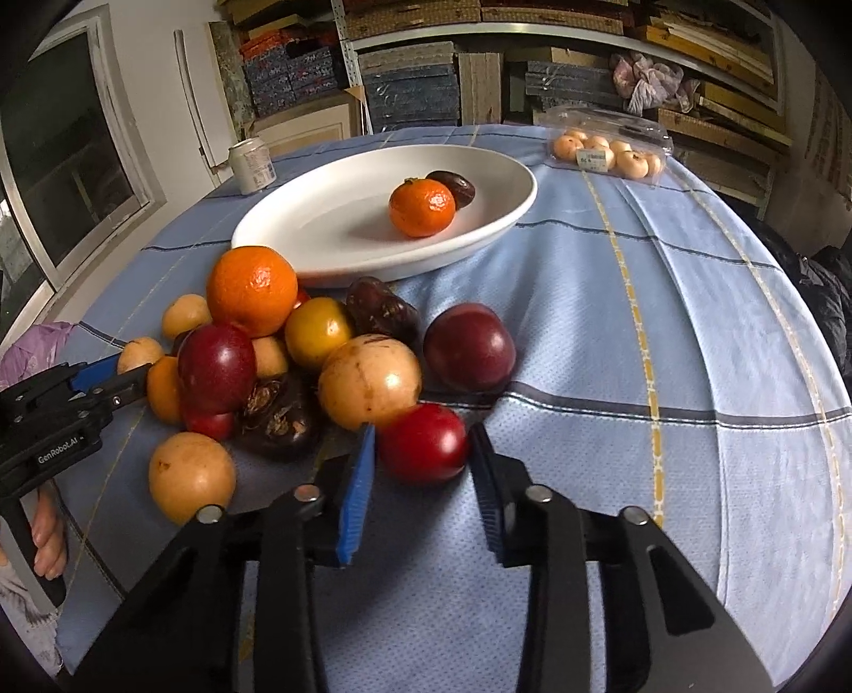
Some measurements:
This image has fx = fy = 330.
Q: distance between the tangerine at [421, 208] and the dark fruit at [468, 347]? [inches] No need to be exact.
5 in.
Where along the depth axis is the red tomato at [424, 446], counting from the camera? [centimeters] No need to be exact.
11 cm.
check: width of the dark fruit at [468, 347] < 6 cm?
Yes.
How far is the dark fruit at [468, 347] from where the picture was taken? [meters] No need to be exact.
0.13 m.
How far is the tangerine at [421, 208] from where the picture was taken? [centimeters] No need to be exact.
20 cm.
